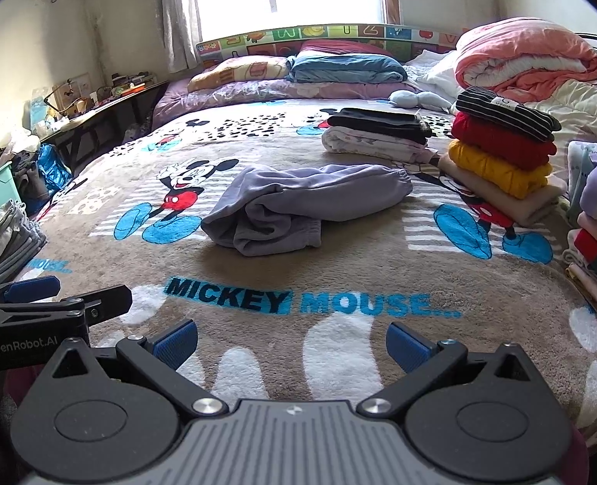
farthest of point (515, 132) and point (182, 482) = point (515, 132)
point (98, 269) camera range = 0.397 meters
point (70, 94) ↔ point (271, 113) distance = 1.580 meters
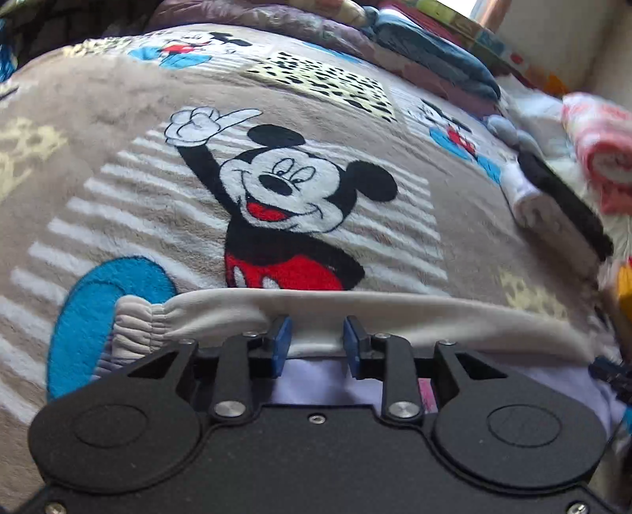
farthest of point (520, 59) and point (96, 295) = point (520, 59)
point (385, 409) camera range = 0.060 meters
point (201, 111) ↔ point (384, 178) distance = 0.214 meters
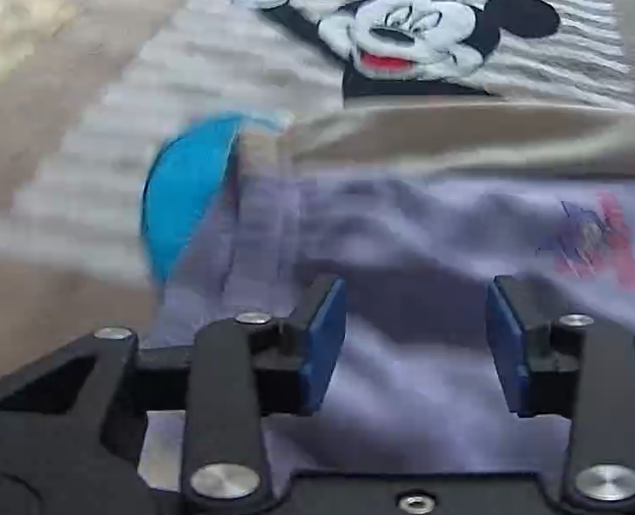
farthest of point (367, 281) and point (48, 396) = point (367, 281)
point (192, 102) camera range = 0.306 meters
point (192, 102) ↔ point (195, 407) distance = 0.248 meters
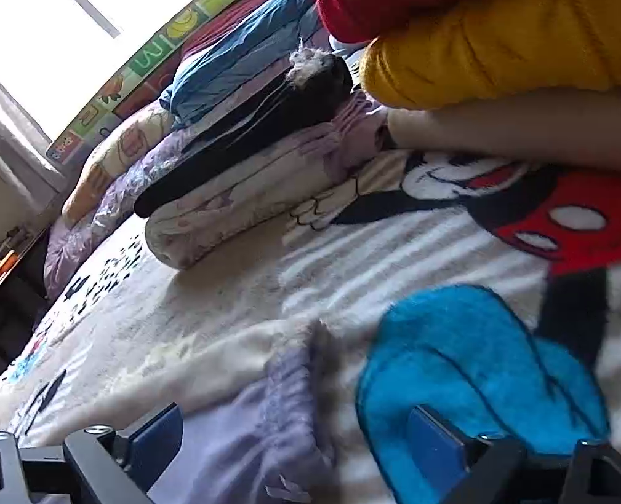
farthest of point (15, 374) and point (392, 217) = point (15, 374)
point (8, 126) camera range = 1.515 meters
point (296, 289) ↔ point (392, 217) distance = 0.070 meters
